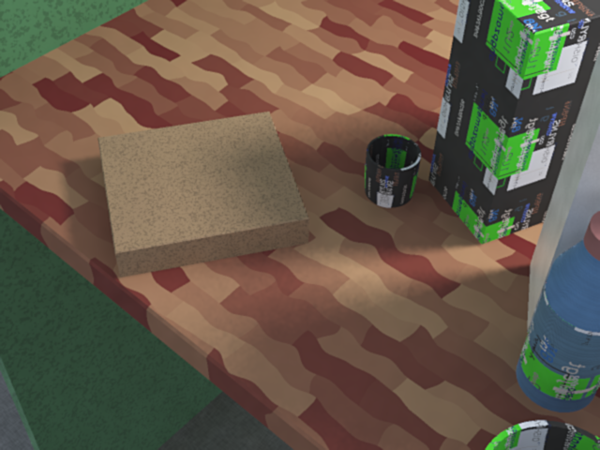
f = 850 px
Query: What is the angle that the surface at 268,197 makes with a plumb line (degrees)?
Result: 90 degrees
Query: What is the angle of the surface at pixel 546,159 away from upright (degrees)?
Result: 0 degrees
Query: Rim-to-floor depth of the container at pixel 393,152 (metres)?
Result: 0.04 metres
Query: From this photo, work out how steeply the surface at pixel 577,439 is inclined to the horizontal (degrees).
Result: 85 degrees
